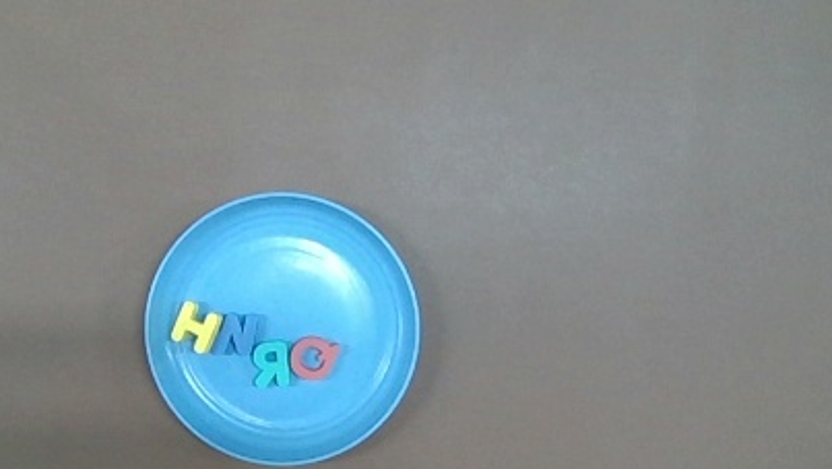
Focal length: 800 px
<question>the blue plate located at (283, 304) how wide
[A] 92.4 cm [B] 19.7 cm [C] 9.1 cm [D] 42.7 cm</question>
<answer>B</answer>
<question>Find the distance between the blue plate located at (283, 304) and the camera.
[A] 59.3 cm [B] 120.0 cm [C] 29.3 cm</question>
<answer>A</answer>
